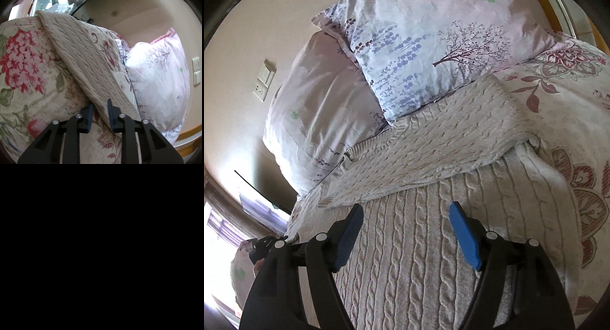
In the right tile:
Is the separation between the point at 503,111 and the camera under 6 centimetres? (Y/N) N
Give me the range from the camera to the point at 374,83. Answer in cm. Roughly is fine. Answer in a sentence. The point at 374,83 lies at roughly 28 centimetres from the camera.
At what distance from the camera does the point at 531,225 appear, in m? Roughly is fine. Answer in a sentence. Measured from the camera, the point at 531,225 is 0.07 metres away.
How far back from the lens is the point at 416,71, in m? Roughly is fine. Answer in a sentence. The camera is separated from the point at 416,71 by 0.23 metres.
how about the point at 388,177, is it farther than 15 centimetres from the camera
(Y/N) Y
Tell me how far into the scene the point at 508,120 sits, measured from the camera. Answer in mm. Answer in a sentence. Measured from the camera, the point at 508,120 is 116 millimetres away.
